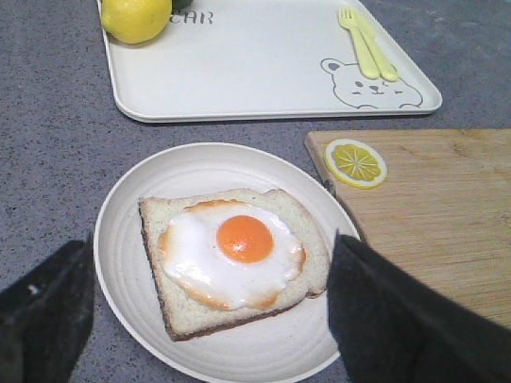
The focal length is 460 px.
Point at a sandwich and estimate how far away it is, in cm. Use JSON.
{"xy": [232, 256], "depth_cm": 32.6}
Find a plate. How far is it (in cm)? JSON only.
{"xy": [124, 265], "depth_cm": 32.7}
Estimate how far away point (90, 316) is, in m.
0.103
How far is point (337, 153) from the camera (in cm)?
43.4
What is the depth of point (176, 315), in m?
0.298
